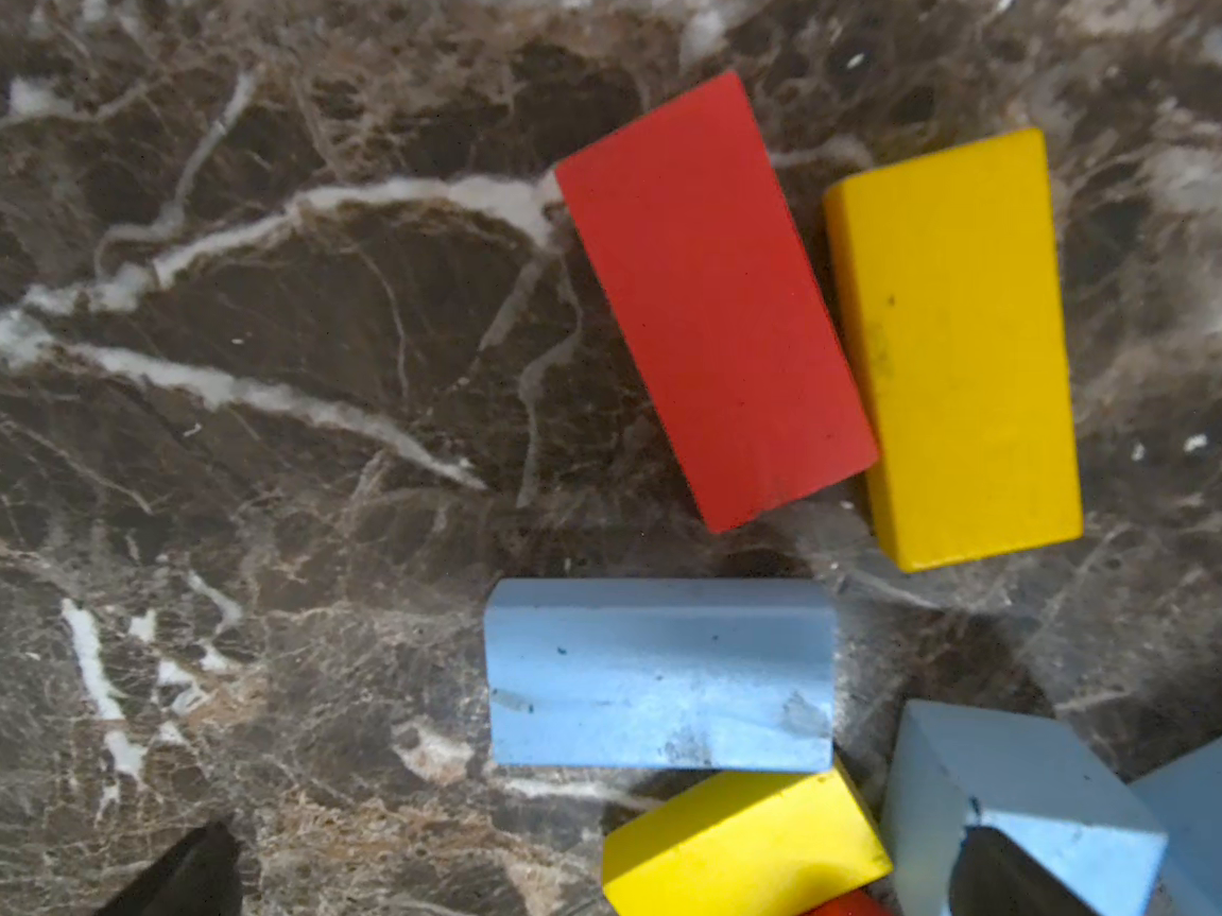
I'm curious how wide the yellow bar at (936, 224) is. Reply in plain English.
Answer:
Probably around 3.1 centimeters.
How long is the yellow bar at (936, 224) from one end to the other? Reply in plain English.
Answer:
Maybe 5.9 centimeters.
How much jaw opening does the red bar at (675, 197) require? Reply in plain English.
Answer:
Somewhere near 2.9 centimeters.
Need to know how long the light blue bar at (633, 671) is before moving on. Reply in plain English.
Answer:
5.9 centimeters or so.
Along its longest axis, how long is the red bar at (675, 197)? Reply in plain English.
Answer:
I'd guess 5.9 centimeters.
